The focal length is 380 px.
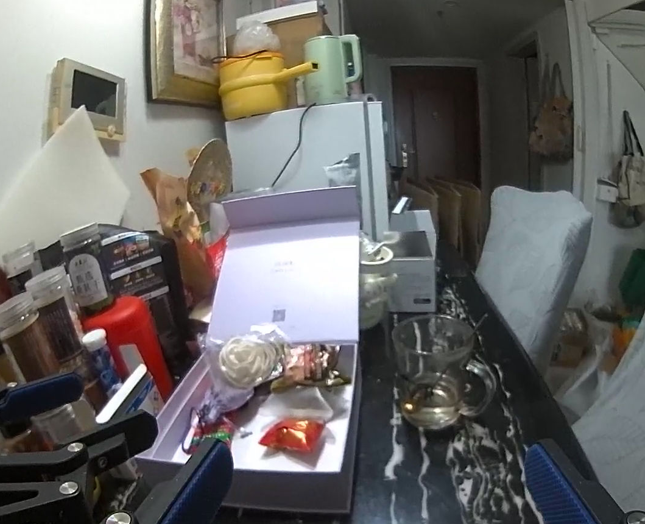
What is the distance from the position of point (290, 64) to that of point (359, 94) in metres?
0.275

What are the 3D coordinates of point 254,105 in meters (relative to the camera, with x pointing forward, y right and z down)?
(1.117, -0.228, -0.505)

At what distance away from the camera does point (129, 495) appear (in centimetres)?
32.3

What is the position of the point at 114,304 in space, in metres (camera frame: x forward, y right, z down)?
(0.467, -0.294, 0.045)

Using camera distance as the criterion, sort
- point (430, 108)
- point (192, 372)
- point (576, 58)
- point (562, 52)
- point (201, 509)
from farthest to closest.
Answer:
point (430, 108) > point (562, 52) > point (576, 58) > point (192, 372) > point (201, 509)

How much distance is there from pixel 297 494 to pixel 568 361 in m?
1.738

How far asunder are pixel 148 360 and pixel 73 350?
0.115 metres

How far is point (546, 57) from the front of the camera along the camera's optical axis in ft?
6.239

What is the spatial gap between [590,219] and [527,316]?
0.248m

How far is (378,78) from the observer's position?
11.546 feet

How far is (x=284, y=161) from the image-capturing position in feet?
3.891

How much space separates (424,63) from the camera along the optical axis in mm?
3525

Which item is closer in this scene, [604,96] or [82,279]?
[82,279]

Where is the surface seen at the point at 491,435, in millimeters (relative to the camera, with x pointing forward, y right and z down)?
(349, 184, 187)

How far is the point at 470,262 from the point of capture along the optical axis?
130.0cm

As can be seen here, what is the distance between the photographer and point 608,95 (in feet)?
4.768

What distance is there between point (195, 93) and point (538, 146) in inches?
79.31

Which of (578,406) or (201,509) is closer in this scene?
(201,509)

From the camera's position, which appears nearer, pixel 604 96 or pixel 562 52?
pixel 604 96

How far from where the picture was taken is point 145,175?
60.3 cm

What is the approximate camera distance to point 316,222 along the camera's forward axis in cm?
61.0

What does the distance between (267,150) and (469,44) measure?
2780 millimetres

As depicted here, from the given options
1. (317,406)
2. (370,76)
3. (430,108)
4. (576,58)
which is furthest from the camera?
(430,108)
